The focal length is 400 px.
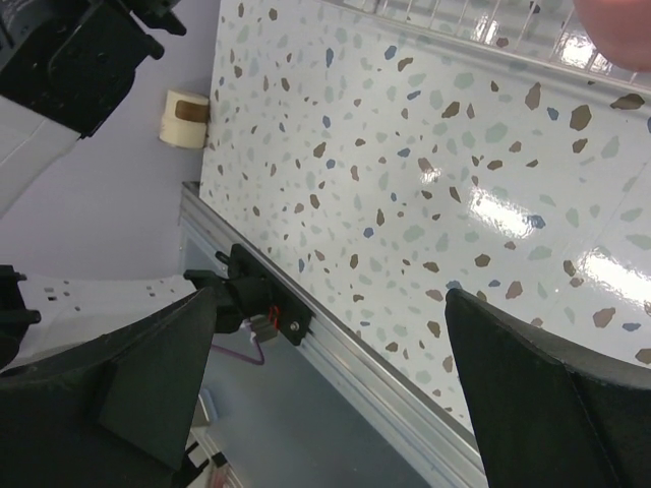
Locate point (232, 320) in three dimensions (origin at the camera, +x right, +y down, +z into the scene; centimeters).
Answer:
(-14.2, 10.0, 56.3)

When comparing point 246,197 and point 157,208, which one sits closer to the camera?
point 246,197

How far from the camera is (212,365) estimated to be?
831 millimetres

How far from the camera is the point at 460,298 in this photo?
131mm

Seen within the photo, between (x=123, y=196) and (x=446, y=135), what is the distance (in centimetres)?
57.5

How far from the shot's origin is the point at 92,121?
0.245 meters

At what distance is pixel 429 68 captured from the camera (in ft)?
1.270

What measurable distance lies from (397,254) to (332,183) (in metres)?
0.127

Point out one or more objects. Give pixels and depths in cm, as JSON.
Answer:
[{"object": "small cup", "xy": [183, 116], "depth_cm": 63.8}]

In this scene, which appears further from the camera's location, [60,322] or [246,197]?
[246,197]

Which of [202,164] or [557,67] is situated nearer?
[557,67]

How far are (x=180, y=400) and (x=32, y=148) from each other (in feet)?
0.690

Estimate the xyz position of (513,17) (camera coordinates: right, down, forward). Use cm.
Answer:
(14.9, -19.3, 32.8)

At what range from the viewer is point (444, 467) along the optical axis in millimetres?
457

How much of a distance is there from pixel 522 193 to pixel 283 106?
1.105 ft

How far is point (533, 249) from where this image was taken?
351 millimetres

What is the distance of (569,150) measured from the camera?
12.50 inches

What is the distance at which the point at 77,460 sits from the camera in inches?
2.87
